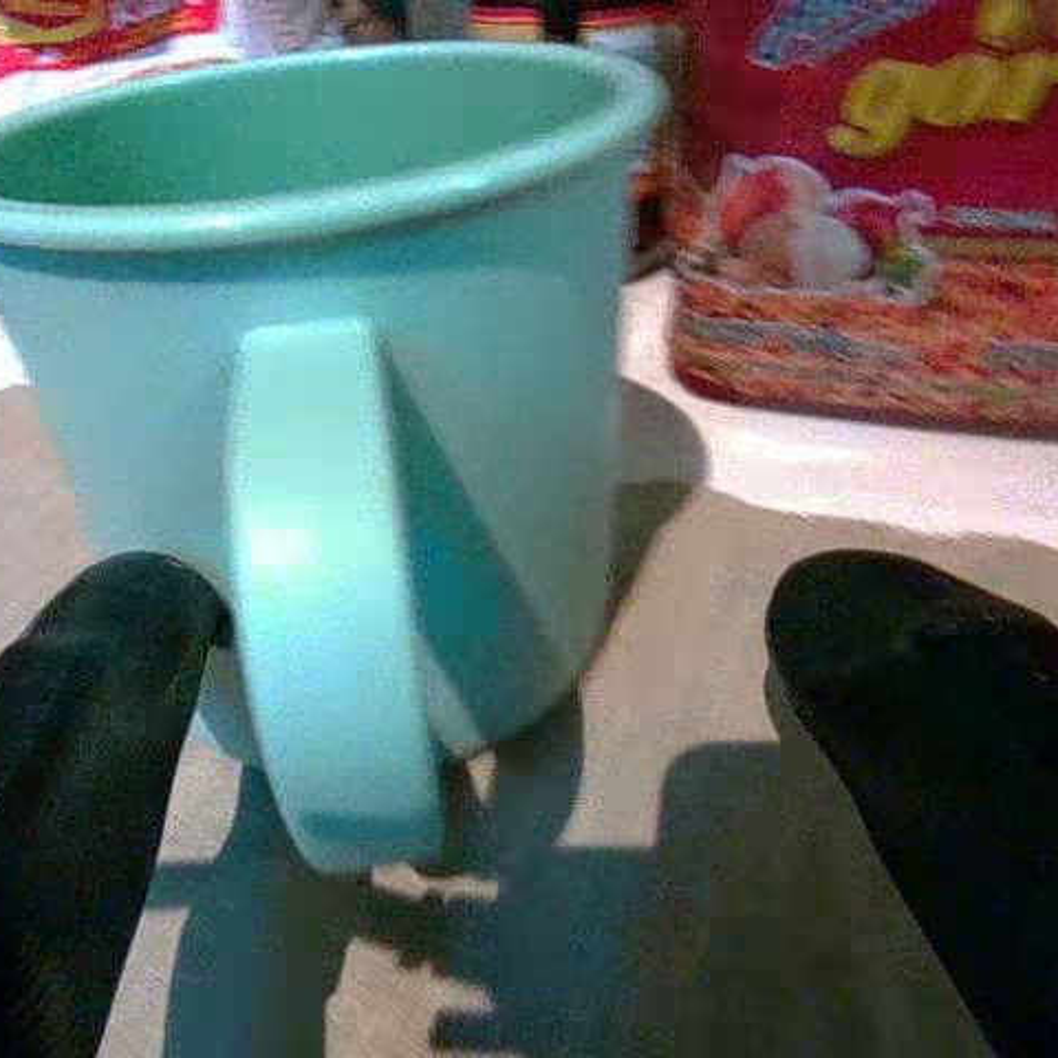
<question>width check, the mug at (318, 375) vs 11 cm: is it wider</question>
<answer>no</answer>
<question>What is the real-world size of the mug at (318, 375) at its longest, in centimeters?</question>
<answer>10.4</answer>
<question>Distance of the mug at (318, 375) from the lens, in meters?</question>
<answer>0.074</answer>
